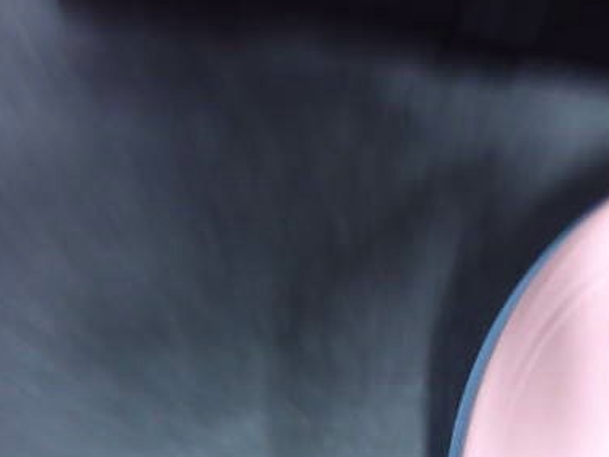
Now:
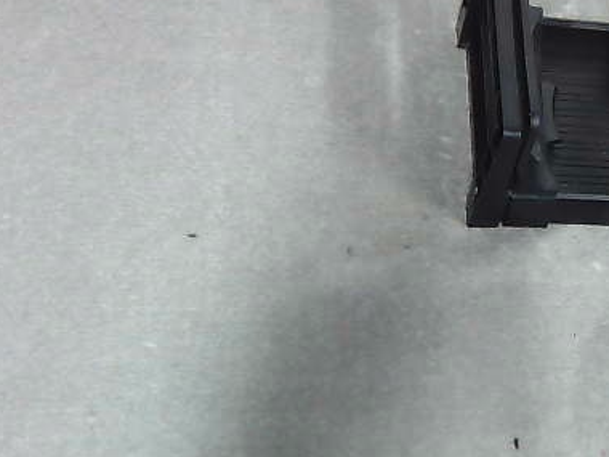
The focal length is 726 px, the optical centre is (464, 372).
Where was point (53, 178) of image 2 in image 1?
out of view
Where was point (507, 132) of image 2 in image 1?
out of view
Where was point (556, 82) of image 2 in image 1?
out of view
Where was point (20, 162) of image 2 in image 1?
out of view
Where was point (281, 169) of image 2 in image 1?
out of view
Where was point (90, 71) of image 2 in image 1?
out of view
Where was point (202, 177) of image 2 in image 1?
out of view
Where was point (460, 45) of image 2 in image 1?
out of view
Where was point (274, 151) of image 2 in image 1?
out of view
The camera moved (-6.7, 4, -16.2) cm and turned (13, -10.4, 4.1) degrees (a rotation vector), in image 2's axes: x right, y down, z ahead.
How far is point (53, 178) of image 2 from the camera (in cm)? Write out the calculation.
Match in image 1: out of view, so can't triangulate
Depth by eye: about 33.8 cm
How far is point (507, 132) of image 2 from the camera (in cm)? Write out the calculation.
Match in image 1: out of view, so can't triangulate
Depth by eye: about 29.6 cm
